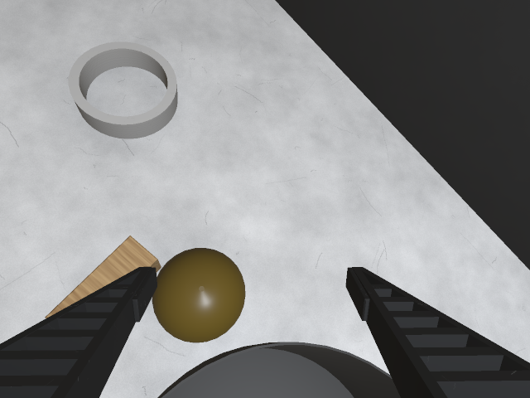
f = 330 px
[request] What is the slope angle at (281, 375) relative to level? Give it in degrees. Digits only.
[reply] 0
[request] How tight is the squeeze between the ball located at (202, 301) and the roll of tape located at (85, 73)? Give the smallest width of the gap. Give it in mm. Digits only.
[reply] 124
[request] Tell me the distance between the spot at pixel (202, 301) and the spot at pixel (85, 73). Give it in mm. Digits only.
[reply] 241
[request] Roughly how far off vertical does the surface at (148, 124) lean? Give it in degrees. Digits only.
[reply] 1
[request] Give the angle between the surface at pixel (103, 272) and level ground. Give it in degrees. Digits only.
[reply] 0
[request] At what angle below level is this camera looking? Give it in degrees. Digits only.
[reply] 66
